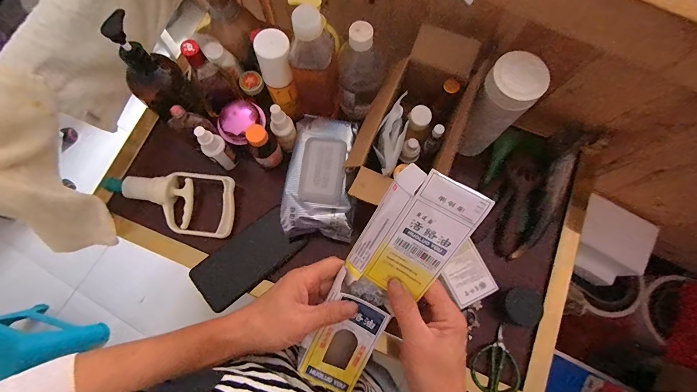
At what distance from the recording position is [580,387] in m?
0.690

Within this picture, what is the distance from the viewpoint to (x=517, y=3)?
0.446m

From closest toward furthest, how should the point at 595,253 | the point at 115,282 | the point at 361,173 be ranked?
the point at 361,173 < the point at 595,253 < the point at 115,282

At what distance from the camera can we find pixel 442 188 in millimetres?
267

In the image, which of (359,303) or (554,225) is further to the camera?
(554,225)

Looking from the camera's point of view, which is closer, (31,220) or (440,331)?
(440,331)

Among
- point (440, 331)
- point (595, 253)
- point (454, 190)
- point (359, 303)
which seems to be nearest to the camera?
point (454, 190)

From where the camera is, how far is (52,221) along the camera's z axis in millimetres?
448

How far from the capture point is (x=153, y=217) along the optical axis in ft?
1.788

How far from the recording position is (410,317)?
299 millimetres

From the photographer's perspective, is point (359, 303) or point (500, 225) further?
point (500, 225)

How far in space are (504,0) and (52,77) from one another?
0.605 m

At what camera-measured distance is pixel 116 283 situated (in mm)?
1324

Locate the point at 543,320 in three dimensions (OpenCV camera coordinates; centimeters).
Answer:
(28.6, 18.2, 48.2)

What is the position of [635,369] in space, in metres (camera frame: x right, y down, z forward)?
(0.707, 0.426, 0.812)

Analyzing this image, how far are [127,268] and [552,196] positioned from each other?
1500 millimetres

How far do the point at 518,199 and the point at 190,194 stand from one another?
1.700 feet

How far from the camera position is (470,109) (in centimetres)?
44.8

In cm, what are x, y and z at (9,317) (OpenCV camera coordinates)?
(-116.6, 41.7, 113.3)

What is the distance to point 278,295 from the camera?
12.35 inches

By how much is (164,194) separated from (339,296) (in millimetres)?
341

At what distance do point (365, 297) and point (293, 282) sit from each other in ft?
0.243

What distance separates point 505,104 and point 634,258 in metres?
0.565
